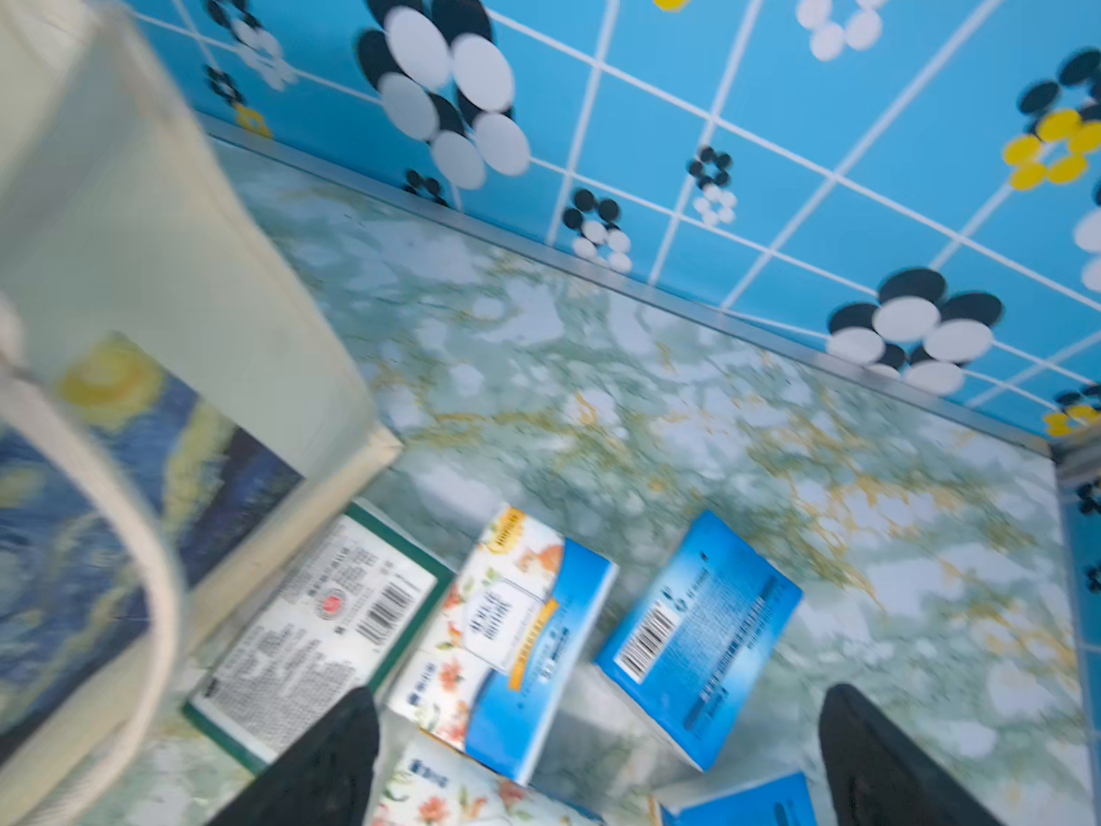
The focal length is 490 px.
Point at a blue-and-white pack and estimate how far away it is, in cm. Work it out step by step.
Position in the image: (686, 655)
Opposite edges: (649, 717), (764, 559)
Size in the image = sqrt((764 - 649)^2 + (717 - 559)^2) = 195 px
True size ≈ 13.0 cm
Depth = focal length * true size / size in the image = 490 * 13.0 / 195 = 32.7 cm
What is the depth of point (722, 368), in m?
0.508
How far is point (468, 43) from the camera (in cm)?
41.2
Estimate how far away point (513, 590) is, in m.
0.321
